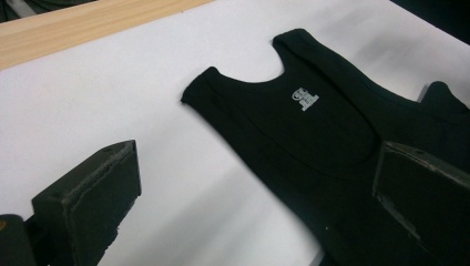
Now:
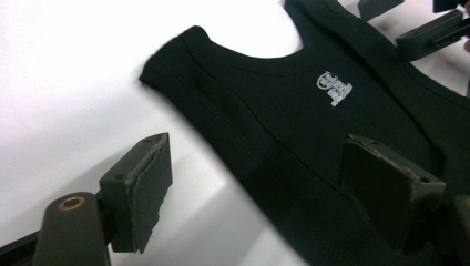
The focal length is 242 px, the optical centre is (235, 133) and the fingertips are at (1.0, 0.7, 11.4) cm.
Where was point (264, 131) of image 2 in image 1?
[256, 129]
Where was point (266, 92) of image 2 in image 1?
[257, 104]
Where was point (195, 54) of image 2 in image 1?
[212, 84]
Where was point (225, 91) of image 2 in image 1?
[231, 105]
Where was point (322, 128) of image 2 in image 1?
[294, 125]
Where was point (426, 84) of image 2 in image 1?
[378, 92]
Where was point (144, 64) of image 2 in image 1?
[183, 91]
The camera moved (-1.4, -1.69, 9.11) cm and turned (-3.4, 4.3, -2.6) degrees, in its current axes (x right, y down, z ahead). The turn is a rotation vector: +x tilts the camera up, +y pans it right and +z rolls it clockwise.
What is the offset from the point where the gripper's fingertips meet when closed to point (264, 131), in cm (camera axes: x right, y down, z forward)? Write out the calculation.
Same point in image 1: (256, 129)
Lens distortion: small
Without the rotation = (256, 129) rotated by (3.4, -4.3, 2.6) degrees = (238, 115)
Parallax in x = 238 - 264 = -26 px
Pixels from centre = 238 - 235 = 3 px
Depth = (focal length * move right - pixels from centre * move ahead) / parallax = (242 * (-1.4) - 3 * 9.11) / (-26) = (-338.8 - 27.33) / (-26) = -366.13 / (-26) = 14.1 cm
Right of the camera = (x - centre x) * depth / focal length = (264 - 235) * 14.1 / 242 = 1.7 cm
Down from the camera = (y - centre y) * depth / focal length = (131 - 133) * 14.1 / 242 = -0.1 cm
From the fingertips = (right, down, depth) - fingertips = (1.7, -0.1, 14.1) - (1.0, 0.7, 11.4) = (0.7, -0.8, 2.7) cm
Would the fingertips close on that exact spot? no
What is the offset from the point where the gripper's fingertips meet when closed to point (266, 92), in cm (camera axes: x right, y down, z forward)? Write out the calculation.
Same point in image 1: (257, 104)
Lens distortion: small
Without the rotation = (257, 104) rotated by (3.4, -4.3, 2.6) degrees = (241, 90)
Parallax in x = 241 - 266 = -25 px
Pixels from centre = 241 - 235 = 6 px
Depth = (focal length * move right - pixels from centre * move ahead) / parallax = (242 * (-1.4) - 6 * 9.11) / (-25) = (-338.8 - 54.66) / (-25) = -393.46 / (-25) = 15.7 cm
Right of the camera = (x - centre x) * depth / focal length = (266 - 235) * 15.7 / 242 = 2.0 cm
Down from the camera = (y - centre y) * depth / focal length = (92 - 133) * 15.7 / 242 = -2.7 cm
From the fingertips = (right, down, depth) - fingertips = (2.0, -2.7, 15.7) - (1.0, 0.7, 11.4) = (1.0, -3.4, 4.3) cm
Would the fingertips close on that exact spot? no
